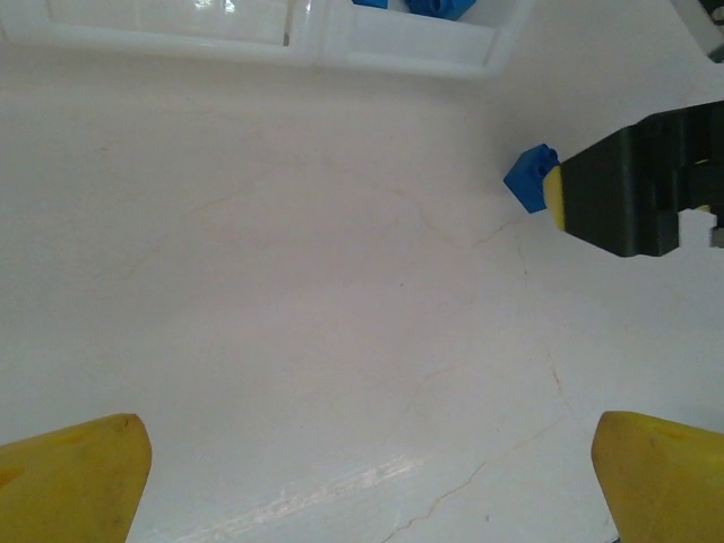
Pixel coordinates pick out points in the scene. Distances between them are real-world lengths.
Point (x=593, y=381) lies at a distance from point (x=44, y=346) of about 33 centimeters.
Between point (x=431, y=114) and point (x=41, y=156), the one that comes first in depth is point (x=41, y=156).
When point (x=362, y=249) and point (x=44, y=346) are compared by distance to the camera, the closer is point (x=44, y=346).
Point (x=536, y=113) sits 32 centimeters from the camera.
Of point (x=189, y=151) and point (x=593, y=381), the camera is farther from point (x=593, y=381).
Point (x=431, y=114) lies at a distance from point (x=189, y=151) of about 15 centimeters.
